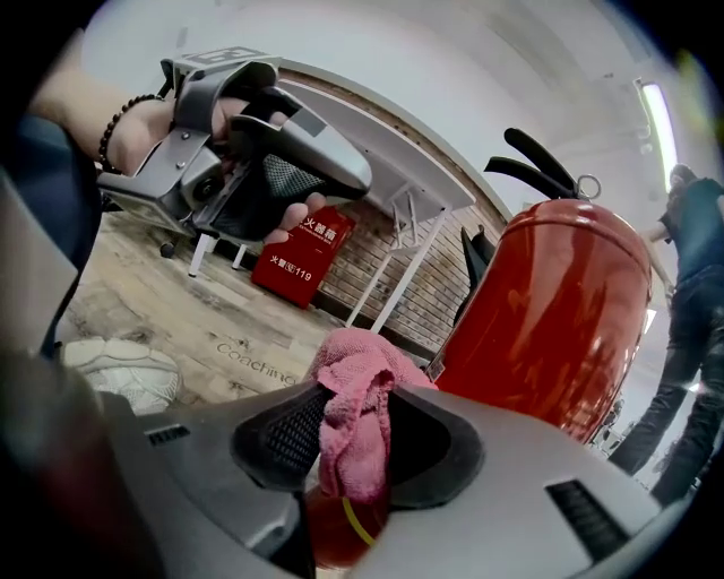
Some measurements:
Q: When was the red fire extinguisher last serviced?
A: Can't tell the last service date of the extinguisher from this photo.
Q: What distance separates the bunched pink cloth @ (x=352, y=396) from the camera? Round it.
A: 8cm.
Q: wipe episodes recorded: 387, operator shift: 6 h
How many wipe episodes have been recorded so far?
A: 387 wipe episodes have been recorded.
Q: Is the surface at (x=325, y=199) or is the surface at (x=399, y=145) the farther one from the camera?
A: The surface at (x=399, y=145).
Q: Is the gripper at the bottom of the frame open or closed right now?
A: Partly closed, holding a cloth
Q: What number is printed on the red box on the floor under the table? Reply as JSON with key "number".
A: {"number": "119"}
